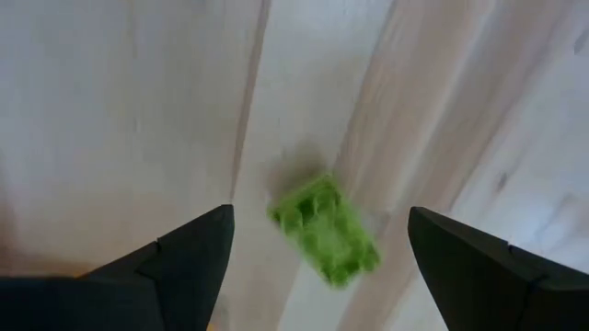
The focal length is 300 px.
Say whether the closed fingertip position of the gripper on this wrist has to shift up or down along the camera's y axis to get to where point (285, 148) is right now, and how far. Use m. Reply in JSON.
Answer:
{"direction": "up", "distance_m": 0.027}

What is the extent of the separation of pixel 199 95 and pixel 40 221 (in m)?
0.094

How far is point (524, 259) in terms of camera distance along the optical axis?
6.6cm

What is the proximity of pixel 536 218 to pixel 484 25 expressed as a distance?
136 millimetres

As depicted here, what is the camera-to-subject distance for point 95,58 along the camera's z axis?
10.6cm

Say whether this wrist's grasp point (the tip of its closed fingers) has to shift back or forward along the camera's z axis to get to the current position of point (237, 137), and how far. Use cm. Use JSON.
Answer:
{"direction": "forward", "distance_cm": 2.0}

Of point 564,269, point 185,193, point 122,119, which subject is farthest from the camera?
point 185,193

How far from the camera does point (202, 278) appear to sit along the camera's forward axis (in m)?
0.079

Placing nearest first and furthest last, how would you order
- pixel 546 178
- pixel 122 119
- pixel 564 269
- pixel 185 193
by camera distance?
pixel 564 269
pixel 122 119
pixel 185 193
pixel 546 178

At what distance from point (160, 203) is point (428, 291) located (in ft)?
0.608

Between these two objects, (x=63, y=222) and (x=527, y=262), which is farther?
(x=63, y=222)

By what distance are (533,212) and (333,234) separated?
0.462ft

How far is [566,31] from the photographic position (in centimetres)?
13.0

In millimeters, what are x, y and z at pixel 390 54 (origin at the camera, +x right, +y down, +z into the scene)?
(40, -47, 123)

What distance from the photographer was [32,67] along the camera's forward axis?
10.4 centimetres

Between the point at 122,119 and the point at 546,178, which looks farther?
the point at 546,178

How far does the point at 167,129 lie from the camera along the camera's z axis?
0.402 ft

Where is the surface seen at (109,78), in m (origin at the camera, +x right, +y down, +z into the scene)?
(-0.068, -0.033, 0.110)

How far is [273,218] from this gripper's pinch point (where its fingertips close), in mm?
40

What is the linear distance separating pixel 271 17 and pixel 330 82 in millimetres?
34

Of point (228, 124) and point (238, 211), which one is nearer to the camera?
point (228, 124)

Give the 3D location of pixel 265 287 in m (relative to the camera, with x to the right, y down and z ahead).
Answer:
(-0.017, 0.072, 0.178)

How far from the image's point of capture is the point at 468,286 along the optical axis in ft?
0.246

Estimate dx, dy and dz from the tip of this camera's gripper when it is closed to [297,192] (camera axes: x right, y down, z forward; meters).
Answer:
(-0.009, -0.007, 0.034)

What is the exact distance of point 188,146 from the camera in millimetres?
128

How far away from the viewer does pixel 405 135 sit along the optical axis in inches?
5.62

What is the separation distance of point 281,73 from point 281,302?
5.52 inches
